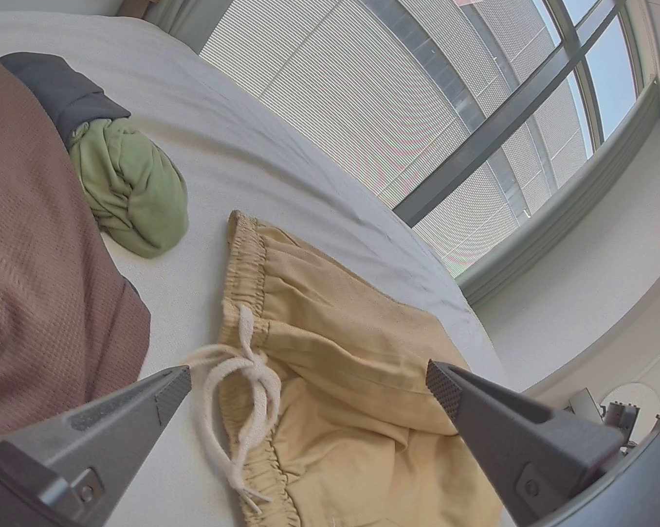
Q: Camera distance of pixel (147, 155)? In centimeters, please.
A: Close to 15.9cm.
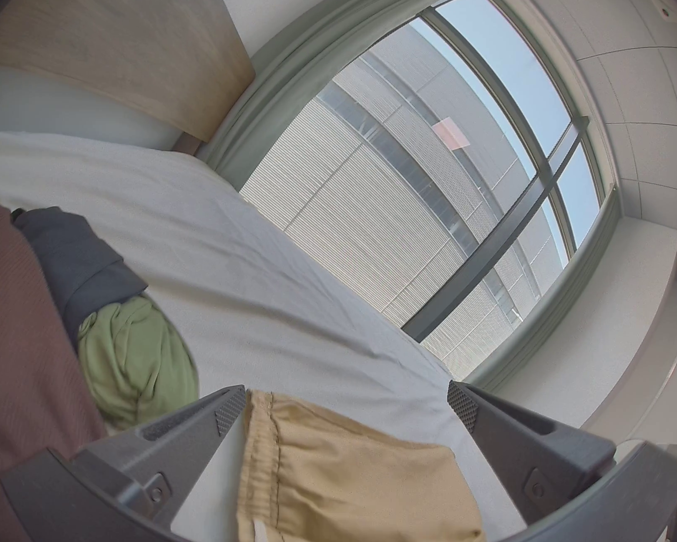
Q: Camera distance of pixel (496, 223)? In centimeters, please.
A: Close to 130.5cm.
